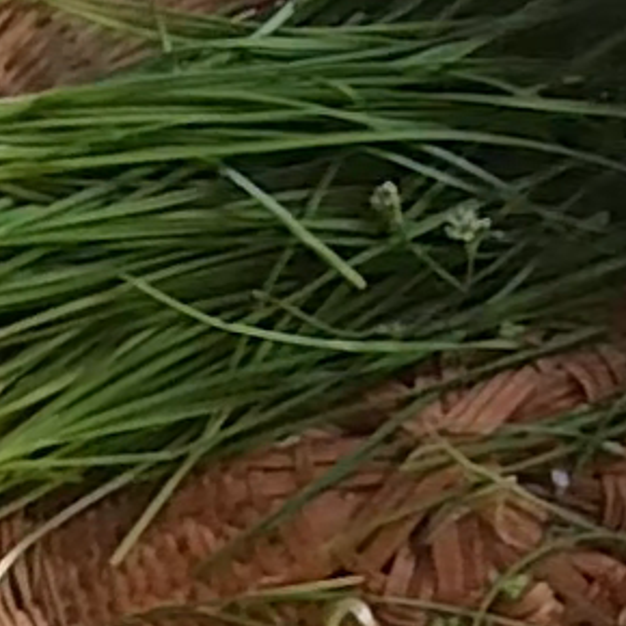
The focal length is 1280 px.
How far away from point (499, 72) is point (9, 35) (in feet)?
0.672

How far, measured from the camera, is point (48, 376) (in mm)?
494

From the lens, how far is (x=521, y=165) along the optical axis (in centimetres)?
54.7

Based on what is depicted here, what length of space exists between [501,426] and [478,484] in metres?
0.027

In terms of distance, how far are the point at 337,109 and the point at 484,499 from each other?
0.541 feet

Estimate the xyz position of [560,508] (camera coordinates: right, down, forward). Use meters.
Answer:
(0.094, 0.075, 0.521)

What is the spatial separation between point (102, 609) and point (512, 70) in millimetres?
276

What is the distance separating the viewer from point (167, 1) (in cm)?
55.2

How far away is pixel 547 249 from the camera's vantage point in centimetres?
54.6

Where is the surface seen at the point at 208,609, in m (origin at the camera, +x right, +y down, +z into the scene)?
(-0.041, 0.115, 0.510)

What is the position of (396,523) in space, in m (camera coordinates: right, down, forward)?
(0.031, 0.081, 0.517)

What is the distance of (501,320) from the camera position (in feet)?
1.768

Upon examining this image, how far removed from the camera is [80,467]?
0.507 m

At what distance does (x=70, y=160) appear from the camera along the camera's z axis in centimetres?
48.4

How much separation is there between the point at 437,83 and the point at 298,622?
224 millimetres

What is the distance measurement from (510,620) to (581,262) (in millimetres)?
148

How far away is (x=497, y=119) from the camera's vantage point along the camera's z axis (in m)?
0.542

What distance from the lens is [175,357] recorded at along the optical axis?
51.5cm
